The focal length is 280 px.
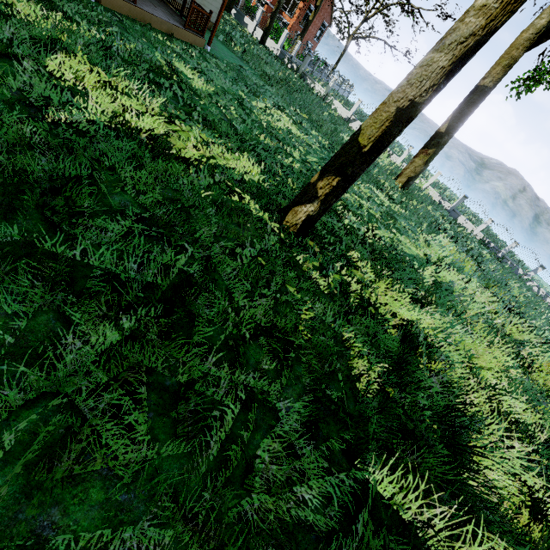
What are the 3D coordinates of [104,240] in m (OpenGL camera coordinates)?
(-2.16, 0.44, -3.48)

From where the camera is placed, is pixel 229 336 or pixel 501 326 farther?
pixel 501 326

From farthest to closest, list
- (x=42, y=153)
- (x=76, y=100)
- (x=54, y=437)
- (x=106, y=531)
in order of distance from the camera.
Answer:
(x=76, y=100) > (x=42, y=153) > (x=54, y=437) > (x=106, y=531)

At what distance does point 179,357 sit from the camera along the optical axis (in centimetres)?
311

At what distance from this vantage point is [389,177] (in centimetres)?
1859

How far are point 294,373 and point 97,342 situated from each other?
2473 millimetres

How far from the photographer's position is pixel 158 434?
8.40 feet

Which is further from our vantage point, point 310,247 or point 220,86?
point 220,86

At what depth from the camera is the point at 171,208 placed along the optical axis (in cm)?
463

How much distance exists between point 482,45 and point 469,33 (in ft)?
0.99

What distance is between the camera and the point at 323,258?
6.62m

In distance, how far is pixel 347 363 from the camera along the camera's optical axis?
4.70m

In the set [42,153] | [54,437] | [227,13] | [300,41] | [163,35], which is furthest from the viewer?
[300,41]

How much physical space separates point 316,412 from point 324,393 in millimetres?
450

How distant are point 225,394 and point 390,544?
256cm

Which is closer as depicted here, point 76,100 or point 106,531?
point 106,531

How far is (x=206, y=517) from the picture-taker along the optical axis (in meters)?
2.35

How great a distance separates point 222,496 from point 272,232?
4.62m

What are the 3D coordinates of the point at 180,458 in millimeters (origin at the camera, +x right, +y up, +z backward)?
(-876, -1693, -2537)

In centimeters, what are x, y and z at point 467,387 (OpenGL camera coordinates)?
(441, -256, -629)

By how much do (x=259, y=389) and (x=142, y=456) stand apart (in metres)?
1.38

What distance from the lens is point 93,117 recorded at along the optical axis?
498 centimetres

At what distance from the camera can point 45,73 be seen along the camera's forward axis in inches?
194
